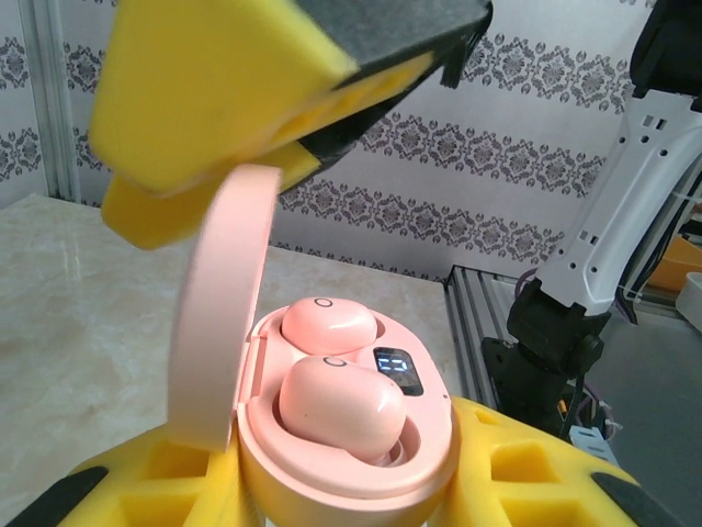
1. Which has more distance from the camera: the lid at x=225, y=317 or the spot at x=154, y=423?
The spot at x=154, y=423
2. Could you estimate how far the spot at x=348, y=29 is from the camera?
Approx. 64 mm
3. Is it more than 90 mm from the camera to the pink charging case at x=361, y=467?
No
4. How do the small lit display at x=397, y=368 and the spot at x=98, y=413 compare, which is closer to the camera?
The small lit display at x=397, y=368
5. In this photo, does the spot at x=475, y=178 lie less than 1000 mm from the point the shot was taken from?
Yes
